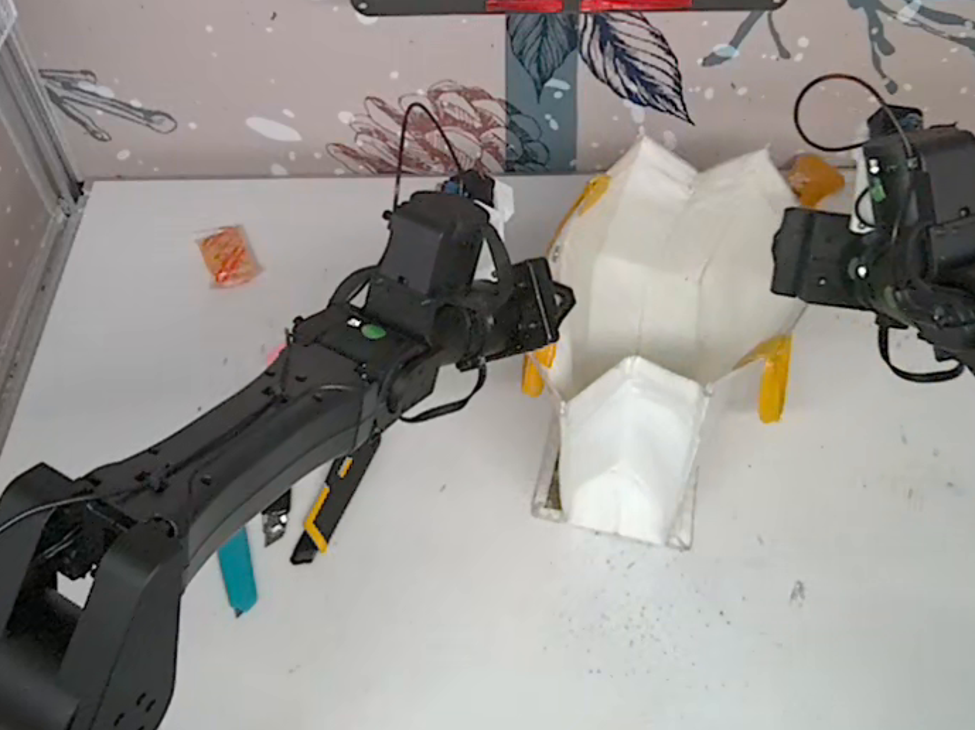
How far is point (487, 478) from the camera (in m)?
0.977
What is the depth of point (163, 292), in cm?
114.3
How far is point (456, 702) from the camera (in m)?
0.853
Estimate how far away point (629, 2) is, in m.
0.913
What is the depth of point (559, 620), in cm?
89.3
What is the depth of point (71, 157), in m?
1.249
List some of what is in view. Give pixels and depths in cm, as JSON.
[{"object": "orange snack packet", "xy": [229, 258], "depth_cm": 113.4}]
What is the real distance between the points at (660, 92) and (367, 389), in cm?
70.9
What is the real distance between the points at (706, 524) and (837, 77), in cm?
48.1
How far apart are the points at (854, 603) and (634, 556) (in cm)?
19.3
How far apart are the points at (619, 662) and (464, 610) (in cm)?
14.0
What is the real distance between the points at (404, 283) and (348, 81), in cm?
56.1
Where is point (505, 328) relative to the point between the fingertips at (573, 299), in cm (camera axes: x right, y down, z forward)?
-5.8, 1.8, -10.6
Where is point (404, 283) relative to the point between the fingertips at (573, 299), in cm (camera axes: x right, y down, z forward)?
-12.5, -1.7, -18.7
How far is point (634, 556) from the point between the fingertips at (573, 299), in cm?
24.7
